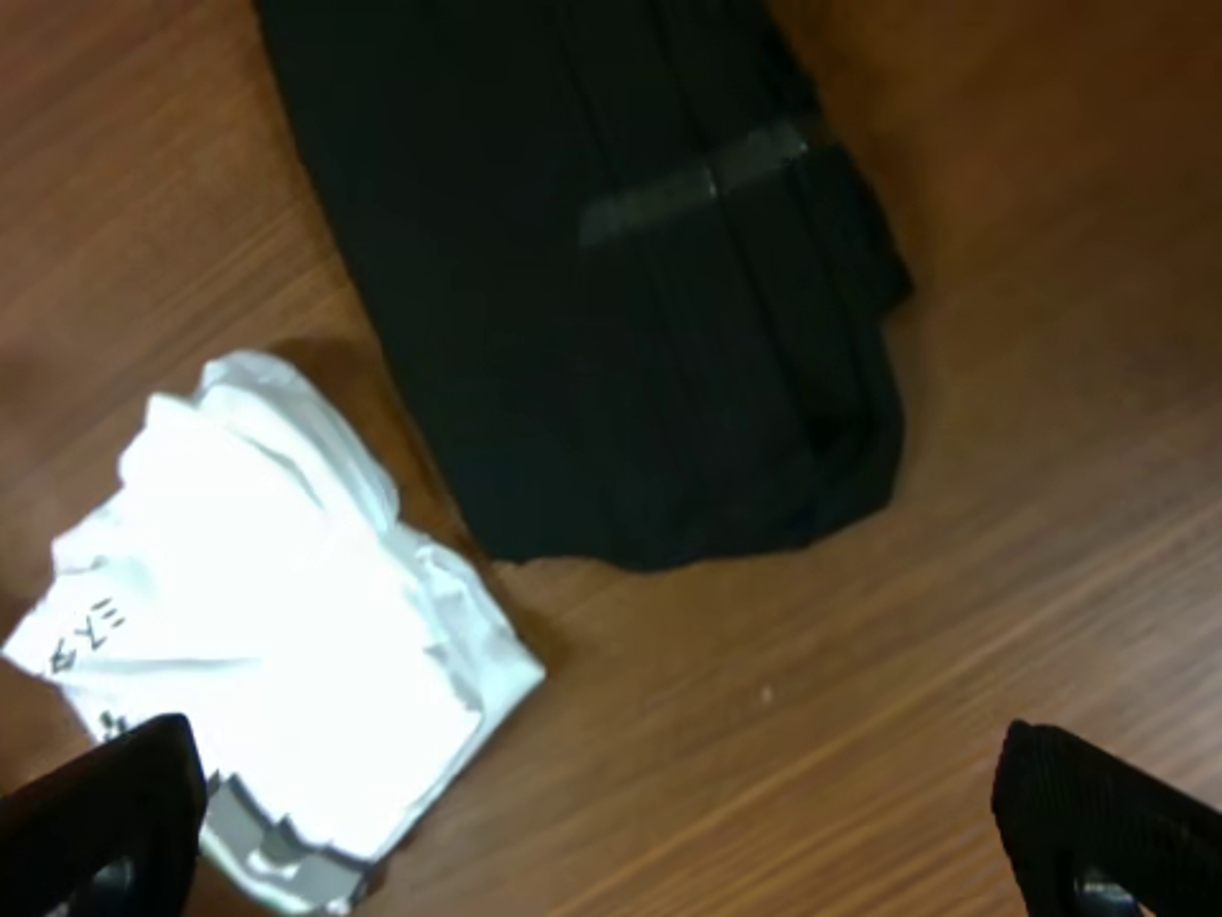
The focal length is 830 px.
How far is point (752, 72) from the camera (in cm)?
26.7
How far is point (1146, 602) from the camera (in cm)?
29.2
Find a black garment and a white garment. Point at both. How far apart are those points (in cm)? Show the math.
Black garment: pixel (635, 347), depth ≈ 28.1 cm
White garment: pixel (255, 610), depth ≈ 30.4 cm
Offset in the image plane ≈ 16.8 cm
Depth offset = 30.4 - 28.1 = 2.3 cm
Distance = √(offset in the image plane² + depth offset²) = √(16.8² + 2.3²) = 17.0 cm
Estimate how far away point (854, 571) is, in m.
0.306
